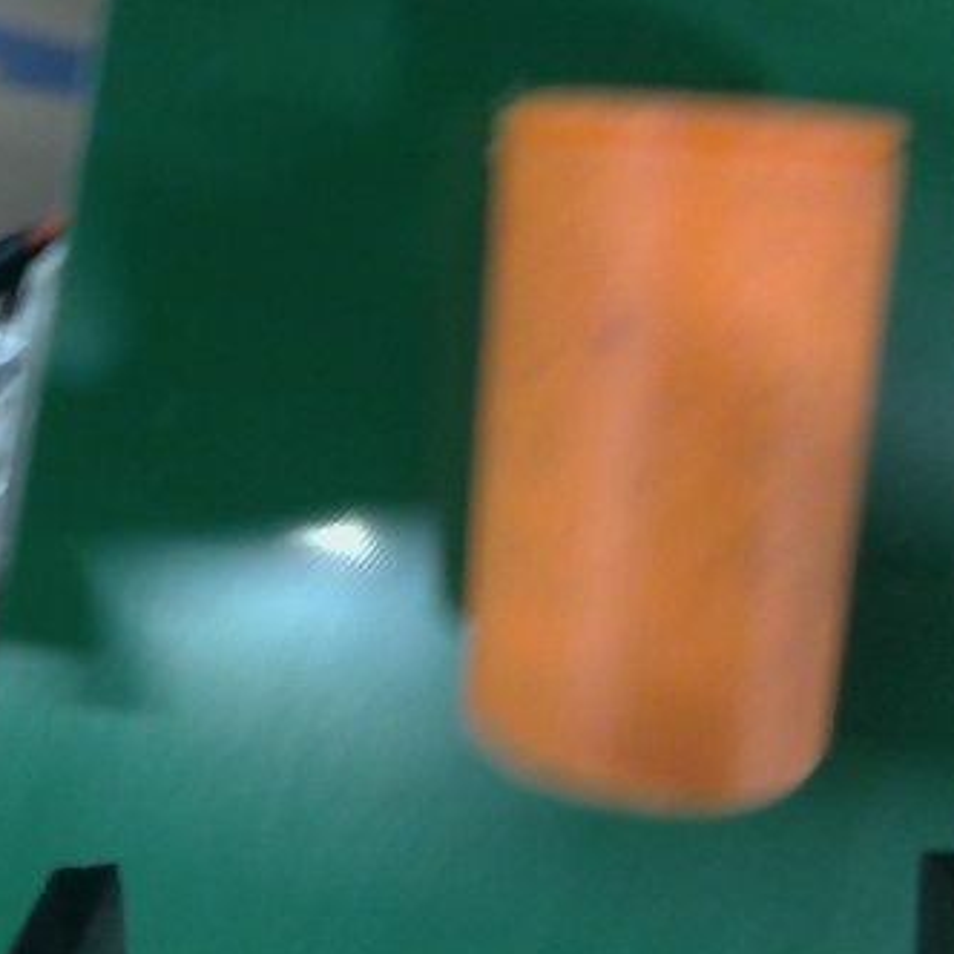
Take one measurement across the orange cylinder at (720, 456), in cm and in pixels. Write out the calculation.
Physical size ≈ 5.0 cm
Opposite edges: (474, 439), (866, 467)
Size in the image = √((866 − 474)² + (467 − 439)²) = 393 px
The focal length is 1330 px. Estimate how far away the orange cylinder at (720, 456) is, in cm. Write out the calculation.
Depth = focal length × physical size ÷ size in the image = 1330 × 5.0 ÷ 393 = 16.9 cm
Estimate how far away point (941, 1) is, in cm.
17.6
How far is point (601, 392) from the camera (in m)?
0.158
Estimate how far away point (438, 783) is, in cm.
19.4
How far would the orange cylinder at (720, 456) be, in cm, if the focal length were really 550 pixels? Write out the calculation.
Depth = focal length × physical size ÷ size in the image = 550 × 5.0 ÷ 393 = 7.0 cm
